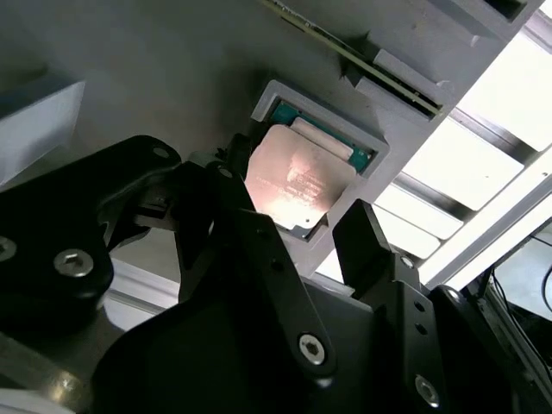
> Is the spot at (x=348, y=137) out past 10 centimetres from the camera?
yes
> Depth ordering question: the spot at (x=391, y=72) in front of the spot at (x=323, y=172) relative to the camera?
yes
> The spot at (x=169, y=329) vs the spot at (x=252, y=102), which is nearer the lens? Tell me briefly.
Should be the spot at (x=169, y=329).
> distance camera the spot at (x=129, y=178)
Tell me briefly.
That's 8.9 centimetres.
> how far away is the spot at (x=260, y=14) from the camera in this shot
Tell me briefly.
Roughly 12.6 centimetres from the viewpoint.
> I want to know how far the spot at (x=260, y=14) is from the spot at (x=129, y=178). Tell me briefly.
8.1 centimetres
